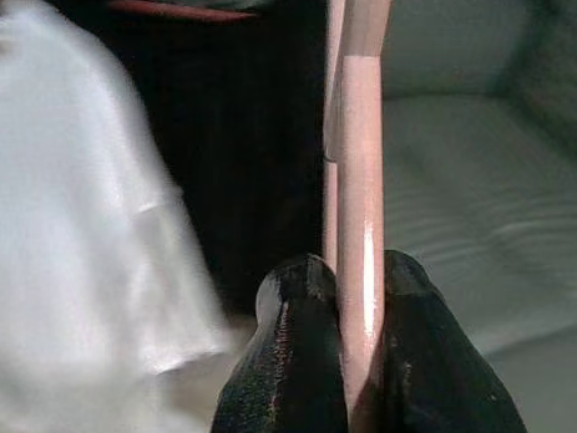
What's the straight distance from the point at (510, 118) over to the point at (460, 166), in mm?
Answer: ~189 mm
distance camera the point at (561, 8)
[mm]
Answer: ~930 mm
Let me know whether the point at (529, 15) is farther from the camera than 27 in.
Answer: yep
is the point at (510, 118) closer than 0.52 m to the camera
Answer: nope
